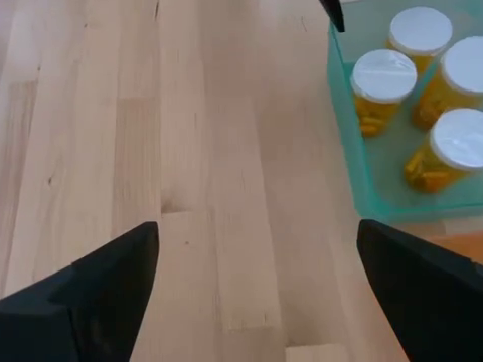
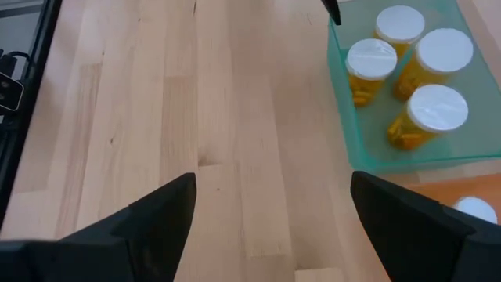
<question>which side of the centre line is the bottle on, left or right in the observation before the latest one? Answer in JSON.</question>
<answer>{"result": "right"}</answer>
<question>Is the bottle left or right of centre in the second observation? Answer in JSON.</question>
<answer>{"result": "right"}</answer>
